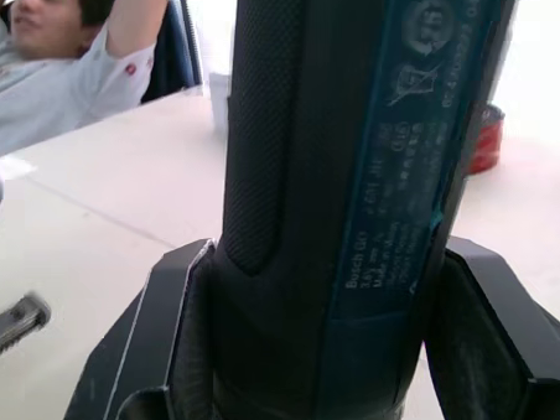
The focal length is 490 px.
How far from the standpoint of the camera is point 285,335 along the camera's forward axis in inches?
2.80

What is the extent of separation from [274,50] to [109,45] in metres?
0.927

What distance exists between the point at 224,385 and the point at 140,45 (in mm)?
926

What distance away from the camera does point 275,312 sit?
0.231 ft

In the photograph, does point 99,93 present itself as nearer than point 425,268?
No

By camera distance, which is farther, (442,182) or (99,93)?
(99,93)

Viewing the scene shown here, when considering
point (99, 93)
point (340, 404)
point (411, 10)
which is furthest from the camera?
point (99, 93)

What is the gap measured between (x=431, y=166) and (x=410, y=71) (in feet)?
0.041

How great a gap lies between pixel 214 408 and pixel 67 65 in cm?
96.7

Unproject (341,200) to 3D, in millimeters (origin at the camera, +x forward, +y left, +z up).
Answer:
(62, -8, 1)

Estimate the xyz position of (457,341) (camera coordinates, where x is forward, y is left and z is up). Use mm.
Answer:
(72, -26, -20)

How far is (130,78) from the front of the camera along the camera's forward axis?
0.926 metres

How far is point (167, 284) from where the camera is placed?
7.3 centimetres

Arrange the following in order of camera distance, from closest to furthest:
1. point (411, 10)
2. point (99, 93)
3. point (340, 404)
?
point (411, 10) < point (340, 404) < point (99, 93)

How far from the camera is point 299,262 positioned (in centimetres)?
6.6

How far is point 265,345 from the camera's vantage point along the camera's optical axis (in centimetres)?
7.3

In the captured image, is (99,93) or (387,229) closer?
(387,229)

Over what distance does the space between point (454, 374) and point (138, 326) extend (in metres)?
0.048

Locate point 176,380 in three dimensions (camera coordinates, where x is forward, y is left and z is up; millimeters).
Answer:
(60, 13, -22)

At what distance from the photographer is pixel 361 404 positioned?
0.251 ft

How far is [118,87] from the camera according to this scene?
91.5cm

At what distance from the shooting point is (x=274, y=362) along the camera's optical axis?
0.074 m

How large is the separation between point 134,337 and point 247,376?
0.074 ft
